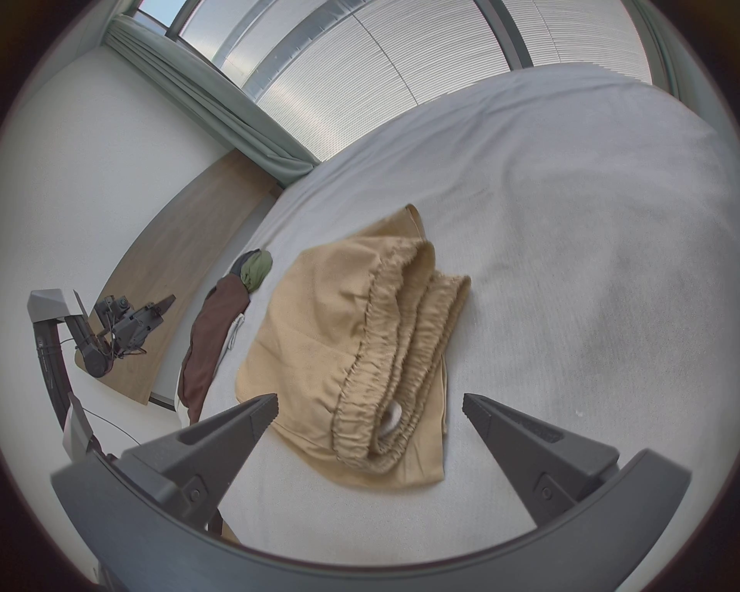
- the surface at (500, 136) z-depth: 22.0 cm
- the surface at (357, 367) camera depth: 12.6 cm
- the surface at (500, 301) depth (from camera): 12.4 cm
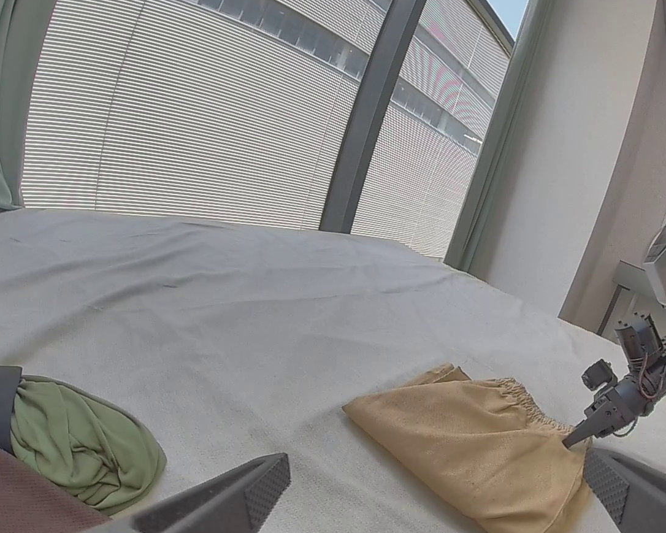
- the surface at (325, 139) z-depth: 150.5 cm
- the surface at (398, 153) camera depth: 170.0 cm
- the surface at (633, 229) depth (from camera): 178.0 cm
